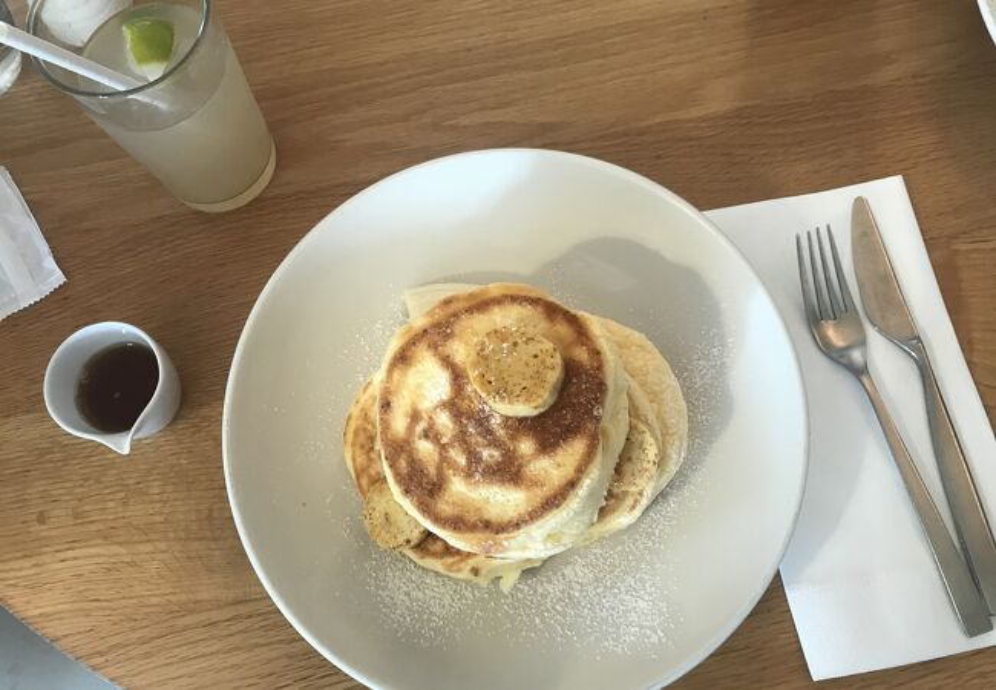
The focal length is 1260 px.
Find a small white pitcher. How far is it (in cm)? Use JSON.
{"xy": [74, 368], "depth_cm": 56.1}
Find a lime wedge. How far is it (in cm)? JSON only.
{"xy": [149, 45], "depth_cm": 53.8}
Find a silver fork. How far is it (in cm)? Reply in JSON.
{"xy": [854, 358], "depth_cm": 55.4}
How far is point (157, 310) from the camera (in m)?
0.59
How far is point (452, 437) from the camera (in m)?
0.50
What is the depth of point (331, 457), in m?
0.55
